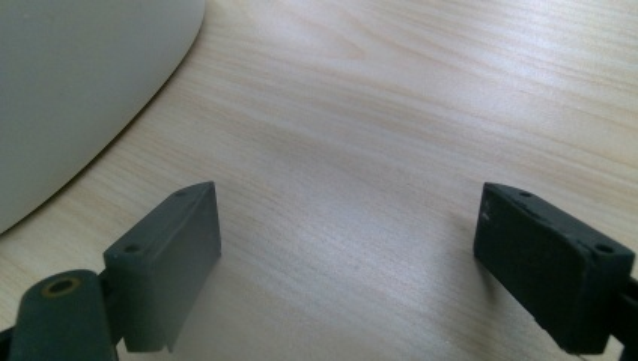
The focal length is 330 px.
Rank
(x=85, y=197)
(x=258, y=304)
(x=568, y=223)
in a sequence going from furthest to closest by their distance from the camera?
1. (x=85, y=197)
2. (x=258, y=304)
3. (x=568, y=223)

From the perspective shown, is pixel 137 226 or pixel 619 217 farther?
pixel 619 217

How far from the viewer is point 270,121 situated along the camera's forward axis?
5.47 inches

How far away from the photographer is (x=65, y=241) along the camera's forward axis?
0.119 meters

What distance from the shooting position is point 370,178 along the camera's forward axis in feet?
0.411

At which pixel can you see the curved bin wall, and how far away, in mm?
[74,91], 117 mm

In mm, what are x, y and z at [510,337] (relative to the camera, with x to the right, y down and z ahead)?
(59, 48, 100)

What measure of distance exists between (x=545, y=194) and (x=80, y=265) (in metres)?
0.169

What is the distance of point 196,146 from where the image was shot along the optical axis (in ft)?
0.442

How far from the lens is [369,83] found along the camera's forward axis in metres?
0.147

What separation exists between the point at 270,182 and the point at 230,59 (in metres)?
0.070

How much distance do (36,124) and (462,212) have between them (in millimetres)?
152

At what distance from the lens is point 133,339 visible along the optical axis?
65 mm

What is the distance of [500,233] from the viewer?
0.083 meters

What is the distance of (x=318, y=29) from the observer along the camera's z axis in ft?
0.539

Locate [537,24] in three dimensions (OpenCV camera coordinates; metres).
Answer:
(0.110, -0.078, 0.163)

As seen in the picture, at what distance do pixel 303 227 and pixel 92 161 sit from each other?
3.63 inches
